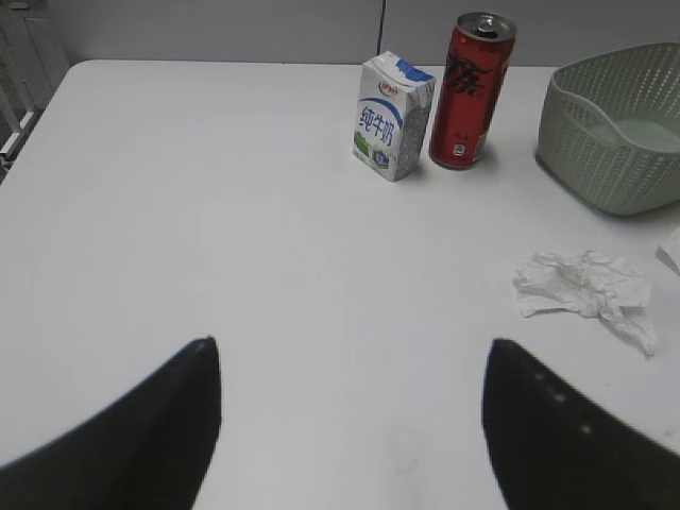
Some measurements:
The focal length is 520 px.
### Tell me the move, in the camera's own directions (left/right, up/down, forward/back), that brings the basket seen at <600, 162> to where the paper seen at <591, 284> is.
left 2.7 centimetres / down 10.5 centimetres / back 4.0 centimetres

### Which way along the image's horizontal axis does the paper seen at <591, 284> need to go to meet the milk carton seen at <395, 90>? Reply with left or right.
left

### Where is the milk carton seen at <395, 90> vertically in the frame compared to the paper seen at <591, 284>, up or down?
up

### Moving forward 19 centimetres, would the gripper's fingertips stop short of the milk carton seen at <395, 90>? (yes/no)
yes

